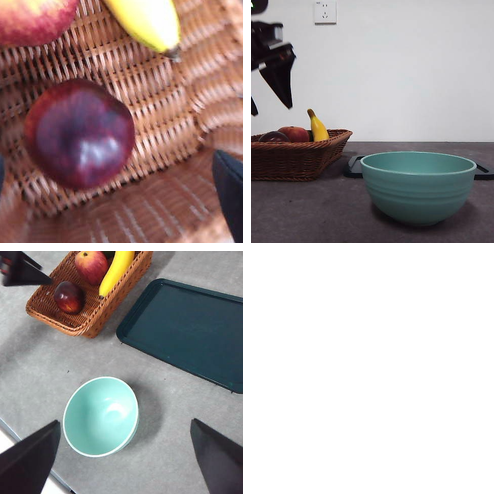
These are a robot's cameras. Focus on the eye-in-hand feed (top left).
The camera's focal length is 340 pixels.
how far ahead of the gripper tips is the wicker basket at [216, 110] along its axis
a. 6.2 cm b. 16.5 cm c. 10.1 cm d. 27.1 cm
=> c. 10.1 cm
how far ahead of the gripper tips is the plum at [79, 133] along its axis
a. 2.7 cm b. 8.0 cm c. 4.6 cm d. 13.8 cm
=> c. 4.6 cm
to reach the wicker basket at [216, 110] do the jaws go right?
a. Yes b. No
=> a. Yes
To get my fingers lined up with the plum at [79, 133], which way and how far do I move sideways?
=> Left: 1.6 cm
